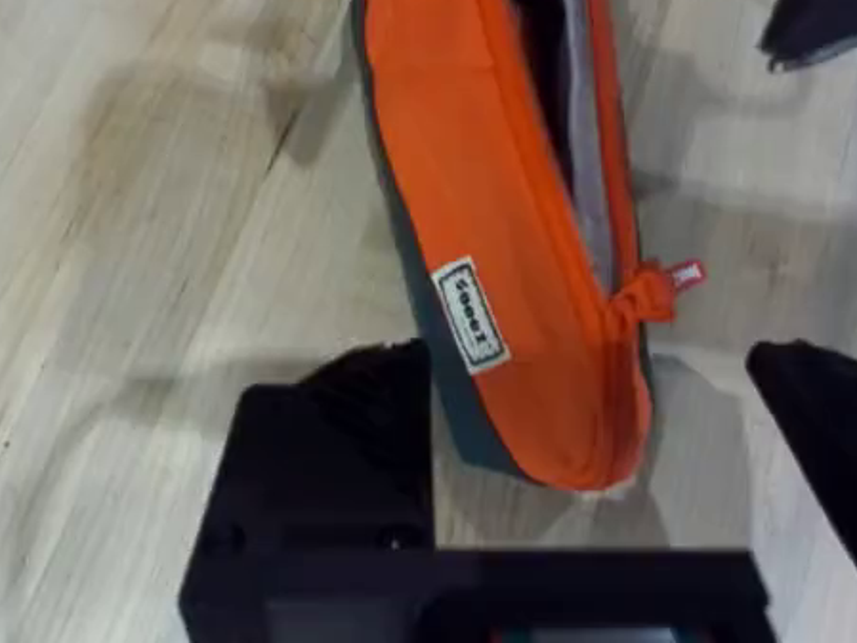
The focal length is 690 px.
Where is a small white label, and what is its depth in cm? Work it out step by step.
Pixel: (464, 300)
Edges: (449, 263), (490, 366)
Apparent span = √((490 - 449)² + (366 - 263)²) = 111 px
Physical span ≈ 3.6 cm
Depth = focal length · physical span / apparent span = 690 · 3.6 / 111 = 22.4 cm
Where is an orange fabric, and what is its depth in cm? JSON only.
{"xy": [455, 105], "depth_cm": 20.5}
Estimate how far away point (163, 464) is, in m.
0.251
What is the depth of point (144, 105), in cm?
28.0
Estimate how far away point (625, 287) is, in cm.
18.7
